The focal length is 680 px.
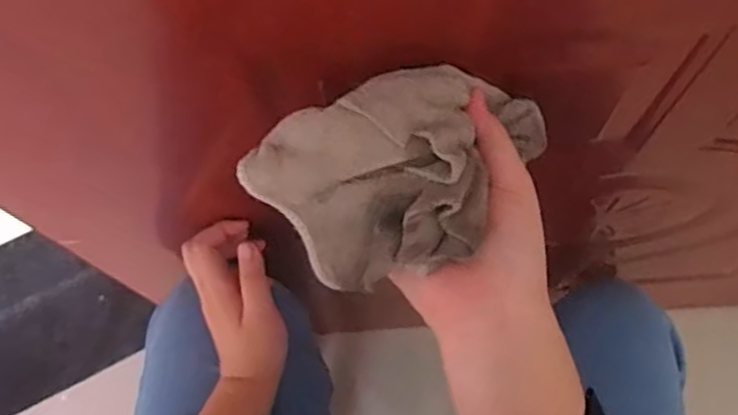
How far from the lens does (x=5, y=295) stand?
113.4 centimetres

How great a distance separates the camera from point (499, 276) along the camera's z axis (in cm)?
30.4

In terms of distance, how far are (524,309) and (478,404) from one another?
0.047m

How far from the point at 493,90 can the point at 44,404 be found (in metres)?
0.989

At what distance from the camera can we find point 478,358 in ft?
1.004

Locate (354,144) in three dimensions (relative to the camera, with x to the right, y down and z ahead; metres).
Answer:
(-0.006, -0.029, 0.307)

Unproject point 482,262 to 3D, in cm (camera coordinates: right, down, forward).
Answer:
(5.2, 2.4, 30.7)

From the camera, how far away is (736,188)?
56.0cm

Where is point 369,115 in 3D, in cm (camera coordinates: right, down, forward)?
(0.1, -4.2, 29.9)

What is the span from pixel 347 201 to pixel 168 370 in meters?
0.328

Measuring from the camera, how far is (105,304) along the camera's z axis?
1.120 metres

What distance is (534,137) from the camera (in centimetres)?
34.8

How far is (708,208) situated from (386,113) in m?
0.421

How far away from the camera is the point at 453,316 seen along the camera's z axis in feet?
1.026

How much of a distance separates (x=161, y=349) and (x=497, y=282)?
0.384m

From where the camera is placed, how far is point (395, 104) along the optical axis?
0.303 meters

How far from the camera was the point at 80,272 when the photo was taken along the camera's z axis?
1123 mm

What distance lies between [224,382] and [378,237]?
268mm
